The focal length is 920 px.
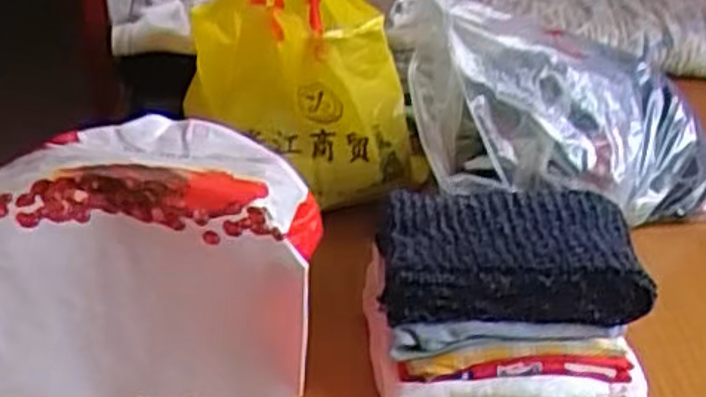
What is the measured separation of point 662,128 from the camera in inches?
50.00

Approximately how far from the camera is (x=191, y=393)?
36.98 inches

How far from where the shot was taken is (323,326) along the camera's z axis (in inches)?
42.68

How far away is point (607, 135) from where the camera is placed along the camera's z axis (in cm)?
112.9

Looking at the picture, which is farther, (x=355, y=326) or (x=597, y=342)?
(x=355, y=326)

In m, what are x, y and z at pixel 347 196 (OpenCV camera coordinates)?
(-0.008, -0.003, 1.321)

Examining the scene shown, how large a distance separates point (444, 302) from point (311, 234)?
0.195 metres

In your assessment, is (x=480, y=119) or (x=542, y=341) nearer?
(x=542, y=341)

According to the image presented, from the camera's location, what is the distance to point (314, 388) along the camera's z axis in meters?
1.024

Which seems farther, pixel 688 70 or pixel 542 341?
pixel 688 70

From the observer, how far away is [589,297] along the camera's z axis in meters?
0.955

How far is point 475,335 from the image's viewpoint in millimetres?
972

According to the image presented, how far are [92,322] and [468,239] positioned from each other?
0.400 metres

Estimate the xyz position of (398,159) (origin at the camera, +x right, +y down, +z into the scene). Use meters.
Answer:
(0.067, -0.057, 1.327)

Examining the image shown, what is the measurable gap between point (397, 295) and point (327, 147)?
0.404 m

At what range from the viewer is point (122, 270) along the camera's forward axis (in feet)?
2.974

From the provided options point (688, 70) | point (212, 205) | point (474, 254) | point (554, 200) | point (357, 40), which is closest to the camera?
point (212, 205)

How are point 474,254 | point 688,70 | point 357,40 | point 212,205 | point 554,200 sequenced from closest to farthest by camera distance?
point 212,205 → point 474,254 → point 554,200 → point 357,40 → point 688,70

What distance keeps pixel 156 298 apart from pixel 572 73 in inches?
22.98

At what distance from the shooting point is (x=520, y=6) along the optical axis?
6.174 feet

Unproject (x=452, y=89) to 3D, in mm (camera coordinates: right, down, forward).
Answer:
(127, -139, 1167)

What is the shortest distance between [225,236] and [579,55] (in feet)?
1.813
